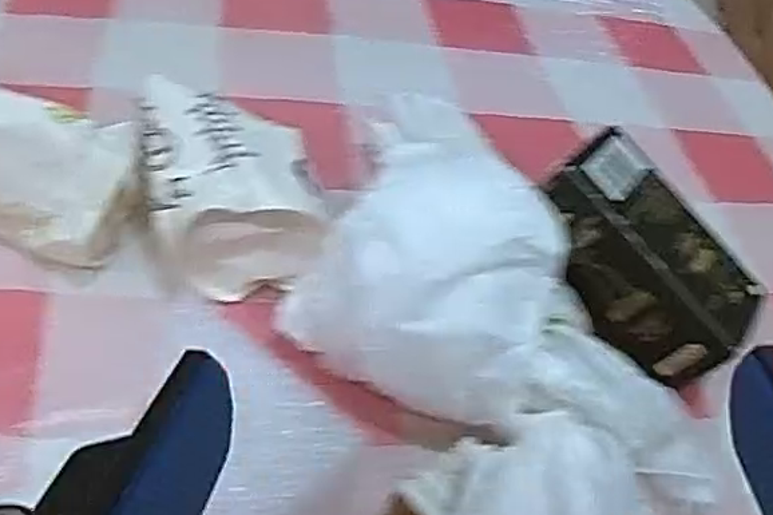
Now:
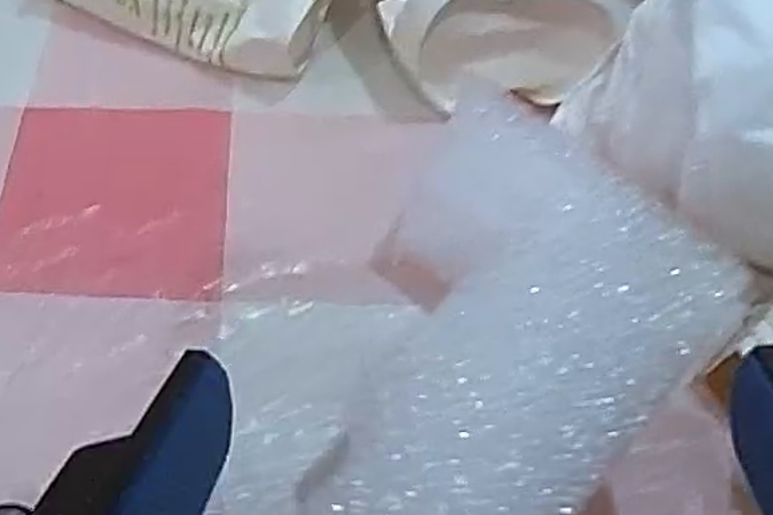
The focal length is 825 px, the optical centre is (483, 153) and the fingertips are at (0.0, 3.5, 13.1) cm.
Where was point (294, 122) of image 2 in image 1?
[94, 302]
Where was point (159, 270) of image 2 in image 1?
out of view
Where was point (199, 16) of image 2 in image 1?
[25, 219]
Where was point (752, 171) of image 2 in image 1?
[414, 353]
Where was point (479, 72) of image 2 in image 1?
[234, 265]
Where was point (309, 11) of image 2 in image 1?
[101, 220]
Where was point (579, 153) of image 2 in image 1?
[299, 332]
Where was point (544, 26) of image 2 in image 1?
[279, 230]
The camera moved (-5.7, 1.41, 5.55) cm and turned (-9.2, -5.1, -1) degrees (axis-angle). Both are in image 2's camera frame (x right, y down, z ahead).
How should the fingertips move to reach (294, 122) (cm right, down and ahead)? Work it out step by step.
In image 1: (94, 302)
Lens distortion: too large to triangulate
Depth by eye ~ 20.4 cm
Right of the camera = (x - centre x) * depth / focal length = (294 - 483) * 20.4 / 825 = -4.7 cm
Down from the camera = (y - centre y) * depth / focal length = (122 - 153) * 20.4 / 825 = -0.8 cm
From the fingertips = (right, down, depth) - fingertips = (-4.7, -0.8, 20.4) - (0.0, 3.5, 13.1) = (-4.7, -4.3, 7.3) cm
Would the fingertips close on that exact spot? no
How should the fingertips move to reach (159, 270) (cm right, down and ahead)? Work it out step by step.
In image 1: out of view, so can't triangulate
Depth by eye ~ 16.8 cm
Right of the camera ~ -7.0 cm
Down from the camera ~ 2.6 cm
From the fingertips = (right, down, depth) - fingertips = (-7.0, 2.6, 16.8) - (0.0, 3.5, 13.1) = (-7.0, -0.9, 3.7) cm
Would the fingertips close on that exact spot? no
